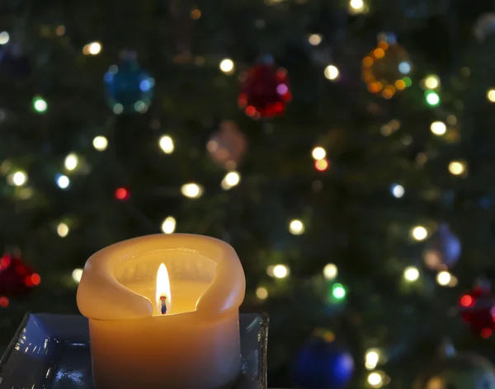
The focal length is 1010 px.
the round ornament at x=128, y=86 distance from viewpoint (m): 1.050
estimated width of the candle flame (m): 0.007
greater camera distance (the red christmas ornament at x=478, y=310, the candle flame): red christmas ornament
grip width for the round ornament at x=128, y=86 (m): 0.065
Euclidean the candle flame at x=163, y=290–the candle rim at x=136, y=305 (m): 0.053
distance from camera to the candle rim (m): 0.552
